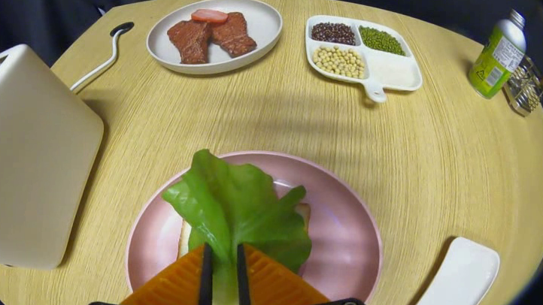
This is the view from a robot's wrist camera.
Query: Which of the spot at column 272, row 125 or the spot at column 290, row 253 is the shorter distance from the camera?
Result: the spot at column 290, row 253
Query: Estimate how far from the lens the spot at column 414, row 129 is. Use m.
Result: around 0.254 m
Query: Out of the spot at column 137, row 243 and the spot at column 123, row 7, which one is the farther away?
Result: the spot at column 123, row 7
